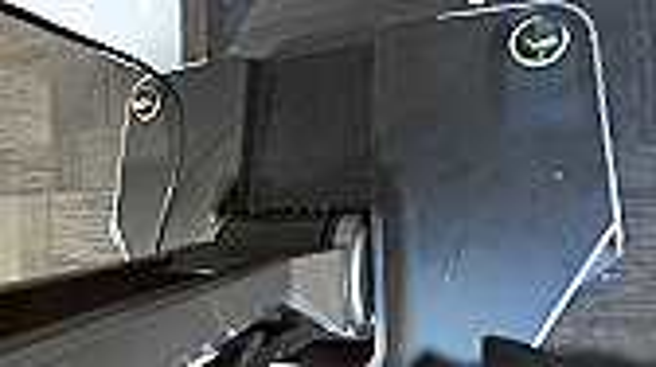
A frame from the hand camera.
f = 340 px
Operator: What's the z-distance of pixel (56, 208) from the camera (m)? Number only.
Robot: 1.016
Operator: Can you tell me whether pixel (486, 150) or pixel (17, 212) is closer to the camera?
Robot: pixel (486, 150)
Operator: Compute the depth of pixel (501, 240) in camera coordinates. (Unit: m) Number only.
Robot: 0.367
